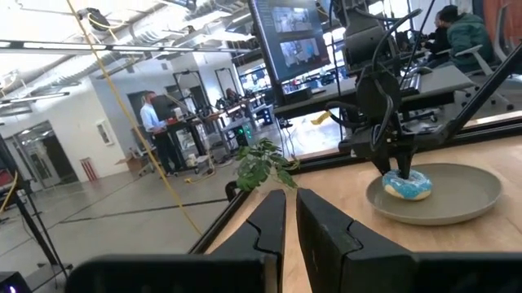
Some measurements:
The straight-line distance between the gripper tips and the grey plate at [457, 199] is 427 millimeters.
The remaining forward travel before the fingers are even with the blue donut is 302 millimeters.
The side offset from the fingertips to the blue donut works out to 234 millimeters to the right.
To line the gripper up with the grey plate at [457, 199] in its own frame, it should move 294 millimeters to the right and 160 millimeters down.
